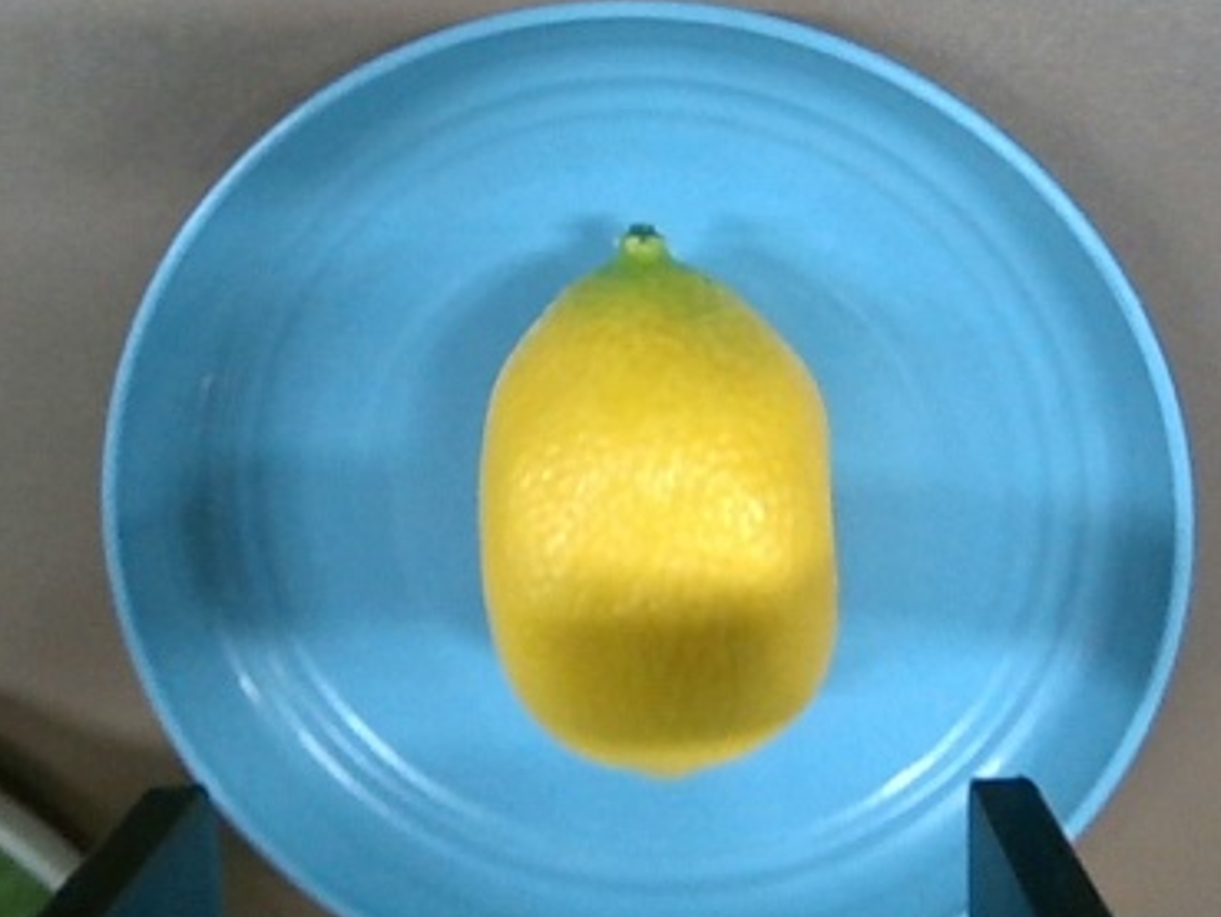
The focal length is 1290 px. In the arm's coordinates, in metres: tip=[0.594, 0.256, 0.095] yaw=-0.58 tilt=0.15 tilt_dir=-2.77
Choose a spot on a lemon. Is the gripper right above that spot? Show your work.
Lemon: pixel (656, 528)
Going straight down, the gripper lands at: (625, 671)
Offset right in the image ≈ 0.005 m
Offset up in the image ≈ 0.023 m
Image right, in the arm's axes = (cos(yaw), sin(yaw)) = (cos(-0.58), sin(-0.58)) = (0.836, -0.548)
Image up, in the arm's axes = (-sin(yaw), cos(yaw)) = (0.548, 0.836)
Move = offset right × image right + offset up × image up = 0.005 × (0.836, -0.548) + 0.023 × (0.548, 0.836) = (0.017, 0.016) m
Goal = tip + move = (0.594, 0.256) + (0.017, 0.016) = (0.611, 0.272) m
Distance to move = √(0.017² + 0.016²) = 0.023 m
Lined up (within 0.02 m)? 0.023 ≥ 0.02, so no
